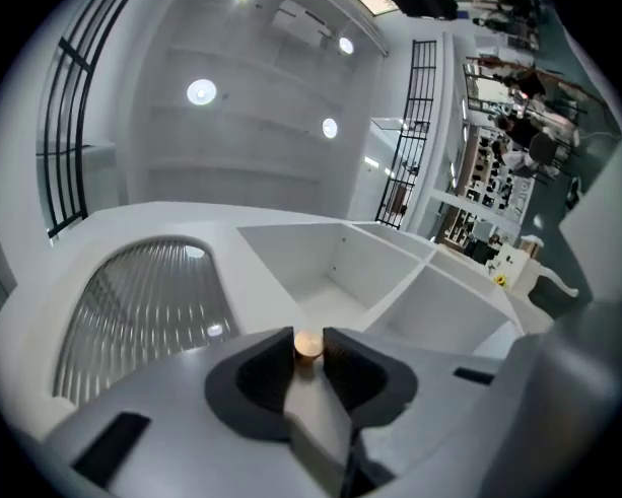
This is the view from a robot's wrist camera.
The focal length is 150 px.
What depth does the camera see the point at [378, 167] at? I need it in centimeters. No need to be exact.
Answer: Approx. 521 cm
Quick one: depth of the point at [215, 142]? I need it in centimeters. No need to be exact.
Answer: Approx. 283 cm
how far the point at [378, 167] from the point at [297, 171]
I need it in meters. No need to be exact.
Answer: Approx. 3.22 m
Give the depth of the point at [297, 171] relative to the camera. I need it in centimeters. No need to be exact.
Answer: Approx. 437 cm
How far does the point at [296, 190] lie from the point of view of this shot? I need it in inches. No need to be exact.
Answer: Approx. 185 in
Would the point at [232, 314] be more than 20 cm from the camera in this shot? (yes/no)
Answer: No
